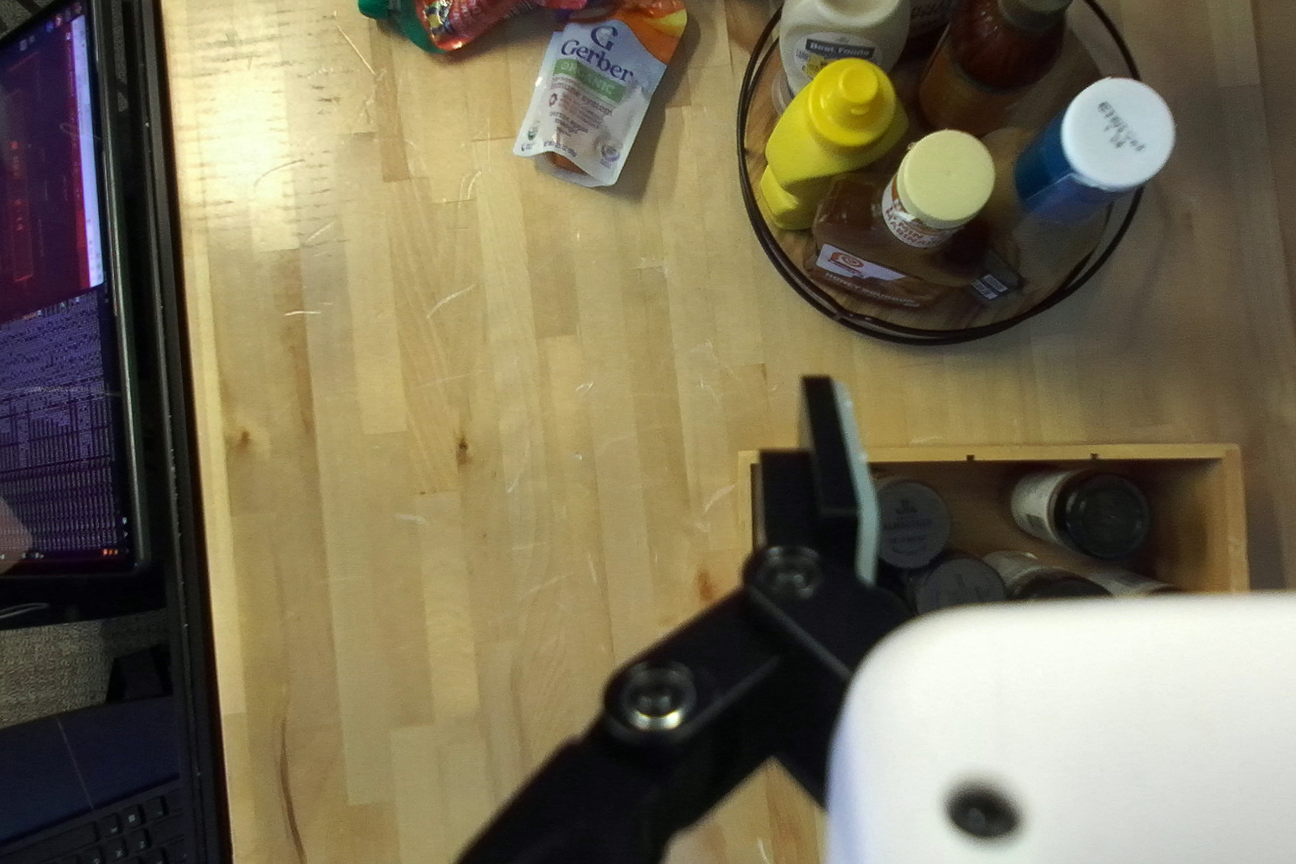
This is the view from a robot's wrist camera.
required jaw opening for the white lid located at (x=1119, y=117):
4.2 centimetres.
